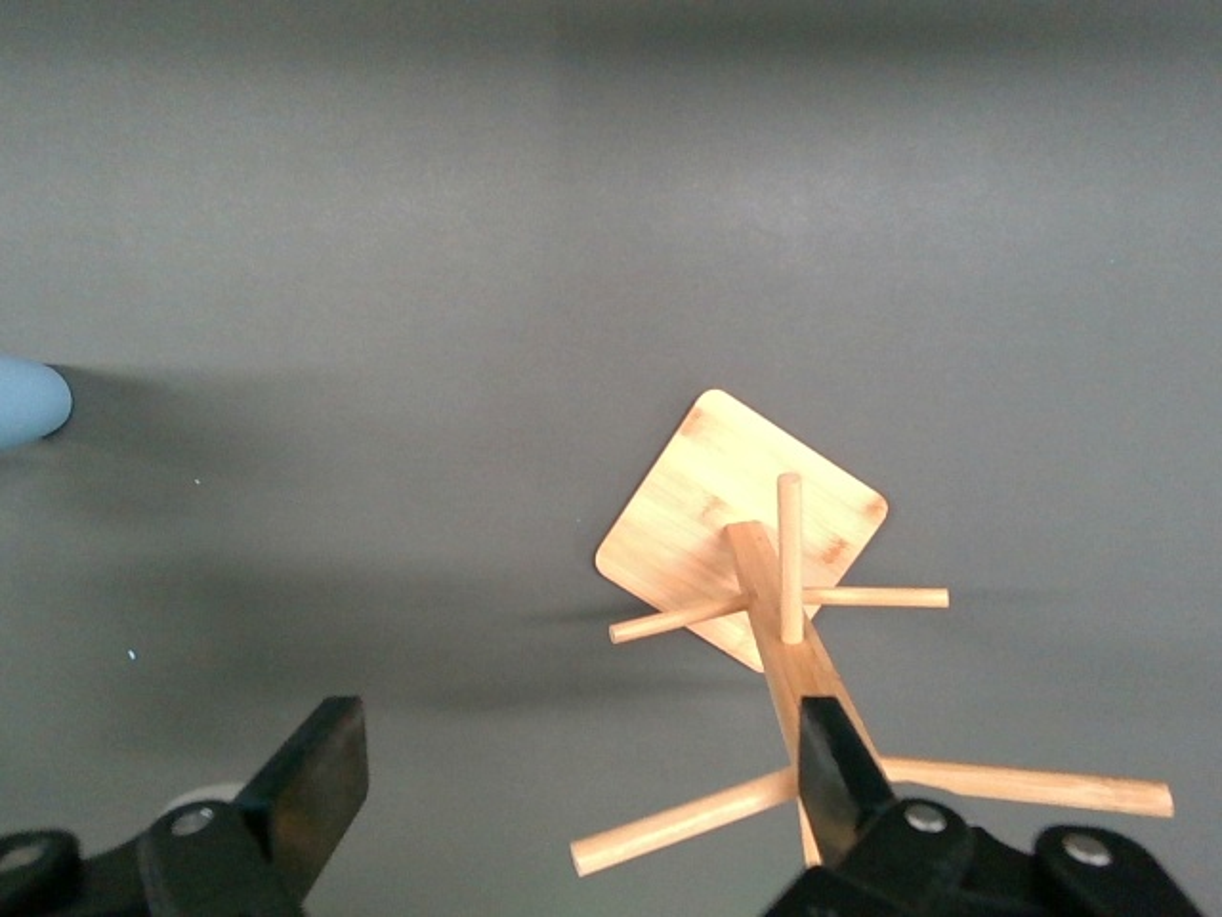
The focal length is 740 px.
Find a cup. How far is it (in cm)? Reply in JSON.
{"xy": [29, 398], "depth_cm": 51.5}
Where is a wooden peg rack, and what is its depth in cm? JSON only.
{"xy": [764, 554], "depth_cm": 45.3}
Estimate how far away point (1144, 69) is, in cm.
49.3
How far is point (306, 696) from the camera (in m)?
0.586
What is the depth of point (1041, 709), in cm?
55.9
